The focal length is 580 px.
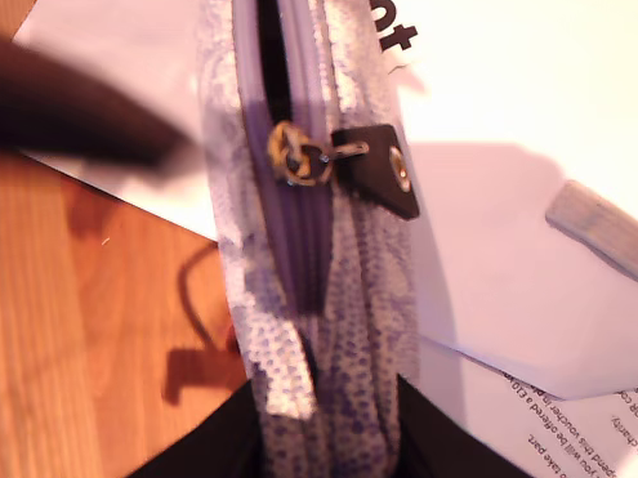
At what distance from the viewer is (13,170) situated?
25.4 centimetres

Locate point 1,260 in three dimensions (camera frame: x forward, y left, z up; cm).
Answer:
(24.7, 13.4, -0.9)

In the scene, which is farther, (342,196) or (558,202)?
(558,202)

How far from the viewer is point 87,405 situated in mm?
230

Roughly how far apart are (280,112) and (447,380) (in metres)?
0.14

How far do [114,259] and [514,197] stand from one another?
6.25 inches

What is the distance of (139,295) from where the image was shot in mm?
234

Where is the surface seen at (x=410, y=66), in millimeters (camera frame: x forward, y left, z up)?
(229, -36, 67)

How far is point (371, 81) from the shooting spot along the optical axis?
0.11 meters

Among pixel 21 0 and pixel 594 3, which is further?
pixel 21 0

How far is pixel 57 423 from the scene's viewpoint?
231 mm

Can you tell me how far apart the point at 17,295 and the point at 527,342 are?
0.20 m

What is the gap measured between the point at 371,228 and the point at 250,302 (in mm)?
25

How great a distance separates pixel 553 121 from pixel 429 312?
0.272 feet

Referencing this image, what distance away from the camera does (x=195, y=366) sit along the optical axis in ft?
0.74

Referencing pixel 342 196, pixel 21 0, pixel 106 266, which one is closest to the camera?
pixel 342 196

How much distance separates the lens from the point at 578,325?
203 millimetres

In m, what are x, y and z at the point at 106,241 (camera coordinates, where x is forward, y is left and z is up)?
(0.240, 0.087, -0.001)

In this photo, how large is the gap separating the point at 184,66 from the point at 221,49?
0.16m

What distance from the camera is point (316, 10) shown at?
0.10 metres

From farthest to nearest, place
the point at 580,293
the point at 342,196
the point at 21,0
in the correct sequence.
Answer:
the point at 21,0 > the point at 580,293 > the point at 342,196

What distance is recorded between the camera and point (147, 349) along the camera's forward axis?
22.9 cm

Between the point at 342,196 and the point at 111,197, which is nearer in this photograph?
the point at 342,196
